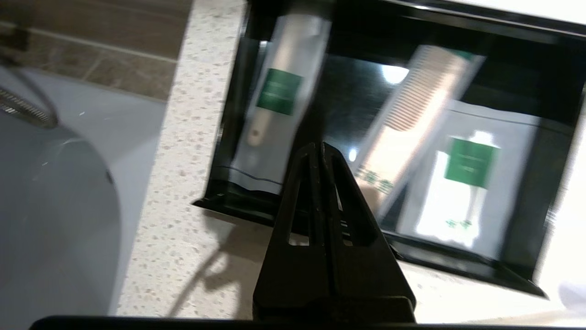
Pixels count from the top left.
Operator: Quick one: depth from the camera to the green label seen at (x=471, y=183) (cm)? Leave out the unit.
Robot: 19.8
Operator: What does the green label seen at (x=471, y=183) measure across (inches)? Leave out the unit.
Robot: 1.1
